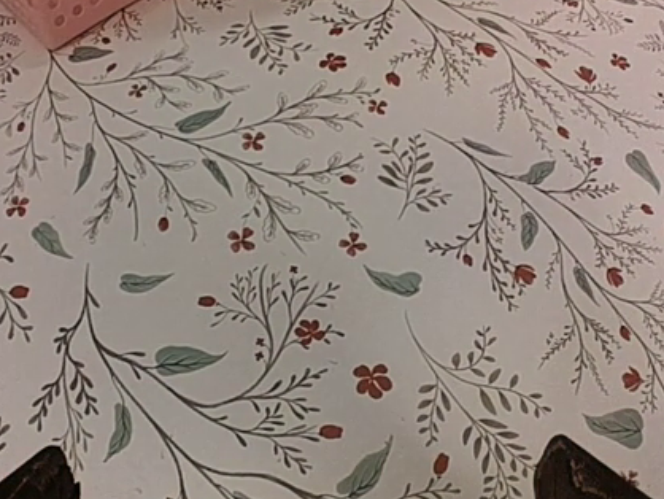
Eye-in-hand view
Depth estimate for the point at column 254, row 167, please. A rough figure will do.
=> Around 29 centimetres.
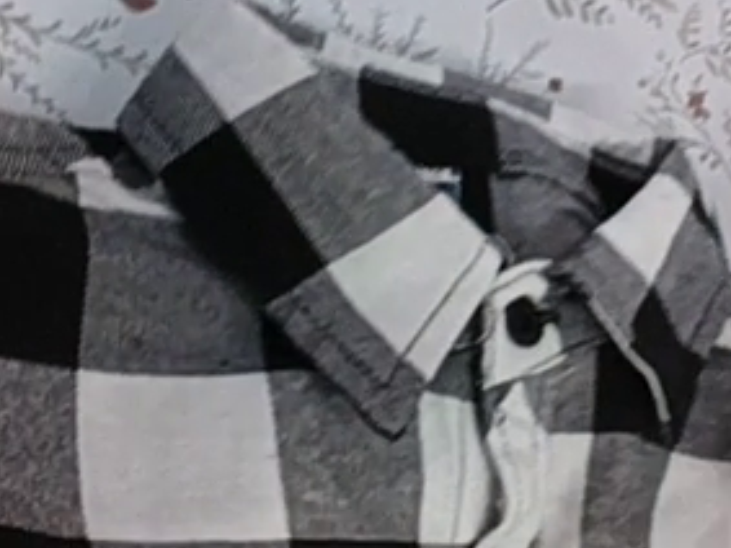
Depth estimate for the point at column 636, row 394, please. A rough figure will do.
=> Around 22 centimetres.
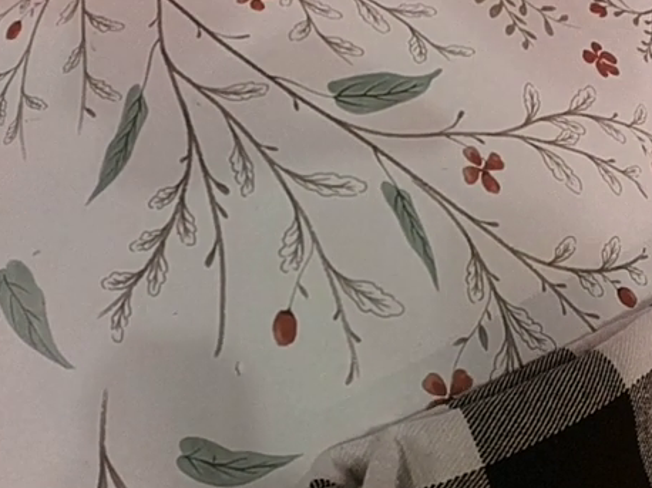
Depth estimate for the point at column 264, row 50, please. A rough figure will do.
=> Around 13 centimetres.
